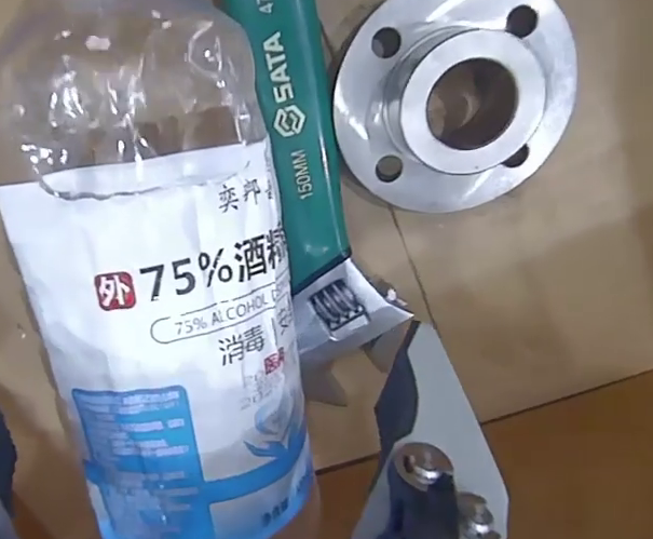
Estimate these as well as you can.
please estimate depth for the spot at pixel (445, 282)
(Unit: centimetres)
18.9 cm
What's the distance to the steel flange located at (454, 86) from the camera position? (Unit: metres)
0.164 m
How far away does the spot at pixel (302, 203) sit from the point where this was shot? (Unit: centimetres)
15.8 cm
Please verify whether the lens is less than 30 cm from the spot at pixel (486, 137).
yes
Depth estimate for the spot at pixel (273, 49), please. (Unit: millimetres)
143 mm
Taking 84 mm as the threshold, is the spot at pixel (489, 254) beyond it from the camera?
yes
